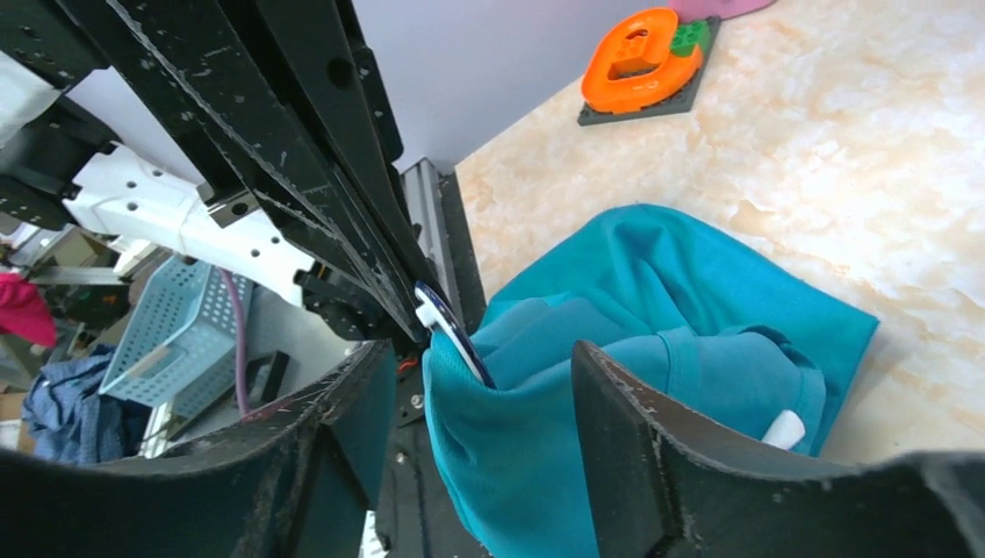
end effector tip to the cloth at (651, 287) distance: 28.0cm
